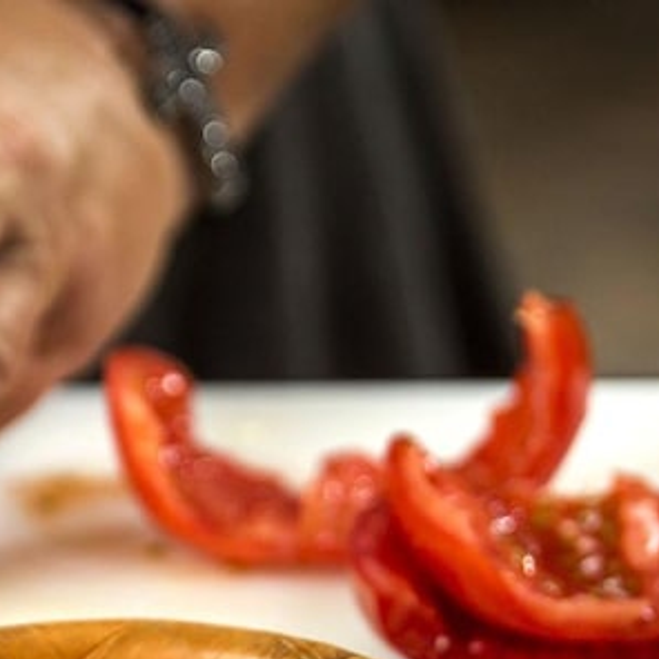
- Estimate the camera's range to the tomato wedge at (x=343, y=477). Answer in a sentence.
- The distance from the camera to the tomato wedge at (x=343, y=477) is 668 millimeters.
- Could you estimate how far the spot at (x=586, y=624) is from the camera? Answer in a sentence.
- The camera sees the spot at (x=586, y=624) at a depth of 608 millimeters.
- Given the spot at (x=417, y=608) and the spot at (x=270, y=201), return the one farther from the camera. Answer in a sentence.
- Between the spot at (x=417, y=608) and the spot at (x=270, y=201), the object deeper in the scene is the spot at (x=270, y=201).
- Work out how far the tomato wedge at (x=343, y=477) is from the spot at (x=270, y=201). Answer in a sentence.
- distance from the tomato wedge at (x=343, y=477) to the spot at (x=270, y=201) is roughly 216 millimeters
